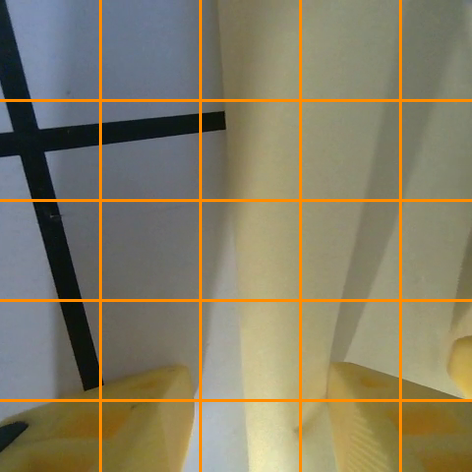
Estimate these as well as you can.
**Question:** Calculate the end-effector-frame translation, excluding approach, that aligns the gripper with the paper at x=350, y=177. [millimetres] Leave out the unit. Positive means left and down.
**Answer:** -26, -39

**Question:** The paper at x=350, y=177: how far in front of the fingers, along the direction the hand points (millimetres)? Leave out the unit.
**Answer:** 36

